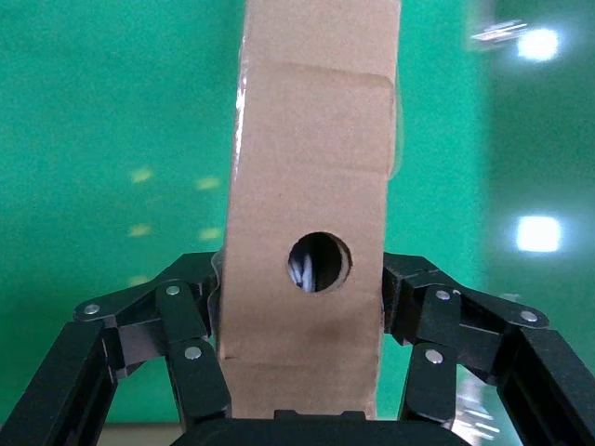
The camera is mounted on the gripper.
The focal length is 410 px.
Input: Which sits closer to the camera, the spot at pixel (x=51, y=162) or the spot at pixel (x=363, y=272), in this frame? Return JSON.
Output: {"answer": "spot at pixel (x=363, y=272)"}
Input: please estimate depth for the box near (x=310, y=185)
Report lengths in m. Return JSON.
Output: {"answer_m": 0.124}
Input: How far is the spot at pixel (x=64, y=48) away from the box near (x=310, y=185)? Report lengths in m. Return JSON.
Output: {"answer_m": 0.455}
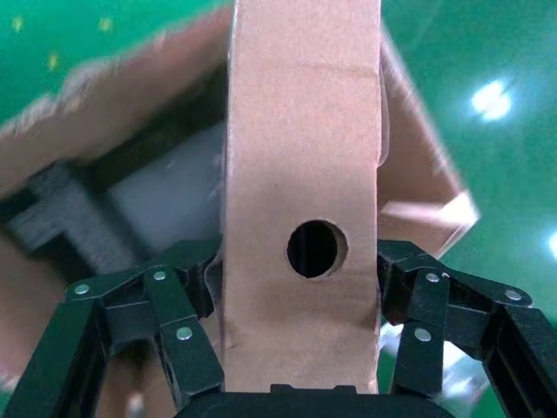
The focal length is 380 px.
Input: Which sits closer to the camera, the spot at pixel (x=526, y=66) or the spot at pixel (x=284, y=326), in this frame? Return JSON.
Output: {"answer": "spot at pixel (x=284, y=326)"}
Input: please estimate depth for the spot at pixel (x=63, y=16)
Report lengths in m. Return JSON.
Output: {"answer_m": 0.434}
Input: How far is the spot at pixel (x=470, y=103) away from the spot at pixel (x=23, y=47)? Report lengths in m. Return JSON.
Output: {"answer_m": 0.536}
